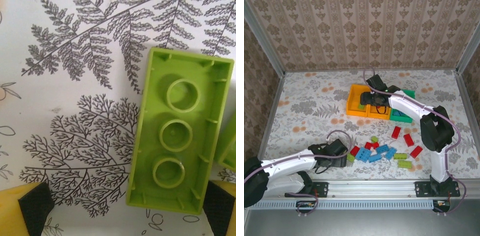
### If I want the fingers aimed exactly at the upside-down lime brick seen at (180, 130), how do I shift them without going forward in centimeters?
2.3 right, then 3.2 up

